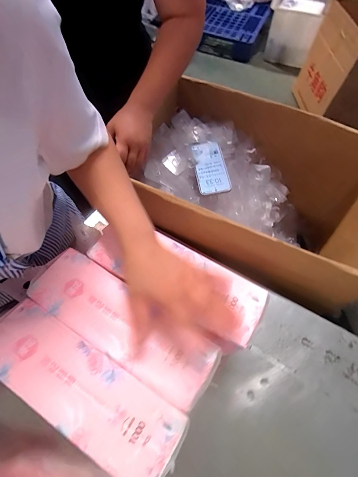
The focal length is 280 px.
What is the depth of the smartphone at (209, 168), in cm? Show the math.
Edges: (206, 142), (217, 194)
Physical size across the view ≈ 13.4 cm
Apparent size = √((217 − 206)² + (194 − 142)²) = 53 px
Depth = focal length × physical size ÷ apparent size = 280 × 13.4 ÷ 53 = 70.8 cm
